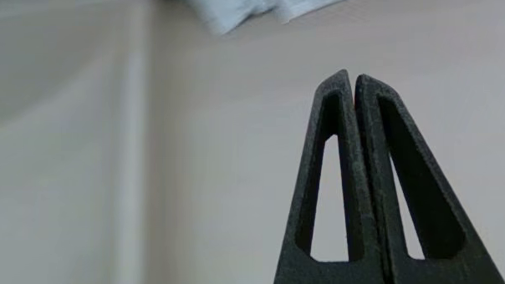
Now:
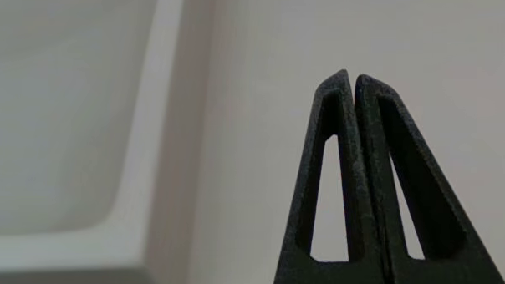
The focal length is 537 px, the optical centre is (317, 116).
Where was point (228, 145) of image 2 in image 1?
[193, 254]
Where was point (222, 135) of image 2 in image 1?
[187, 246]
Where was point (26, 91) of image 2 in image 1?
[13, 225]
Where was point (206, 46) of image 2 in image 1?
[164, 171]
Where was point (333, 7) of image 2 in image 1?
[265, 121]
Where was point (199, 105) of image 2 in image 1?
[165, 224]
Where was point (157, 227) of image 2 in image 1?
out of view
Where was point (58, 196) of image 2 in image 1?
out of view
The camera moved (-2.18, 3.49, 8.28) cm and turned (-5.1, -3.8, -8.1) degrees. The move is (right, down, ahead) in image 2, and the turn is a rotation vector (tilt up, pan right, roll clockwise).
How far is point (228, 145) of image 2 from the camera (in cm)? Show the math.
Same point in image 1: (193, 254)
Lens distortion: small
With the camera's turn undone = (193, 254) rotated by (5.1, 3.8, 8.1) degrees = (217, 187)
Disparity in y = 187 - 145 = 42 px
Pixels from centre = 187 - 116 = 71 px
Depth = (focal length * move down - pixels from centre * move ahead) / disparity = (537 * 3.49 - 71 * 8.28) / 42 = (1874.13 - 587.88) / 42 = 1286.25 / 42 = 30.6 cm
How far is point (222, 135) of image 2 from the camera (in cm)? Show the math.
Same point in image 1: (187, 246)
Lens distortion: small
With the camera's turn undone = (187, 246) rotated by (5.1, 3.8, 8.1) degrees = (213, 179)
Disparity in y = 179 - 135 = 44 px
Pixels from centre = 179 - 116 = 63 px
Depth = (focal length * move down - pixels from centre * move ahead) / disparity = (537 * 3.49 - 63 * 8.28) / 44 = (1874.13 - 521.64) / 44 = 1352.49 / 44 = 30.7 cm
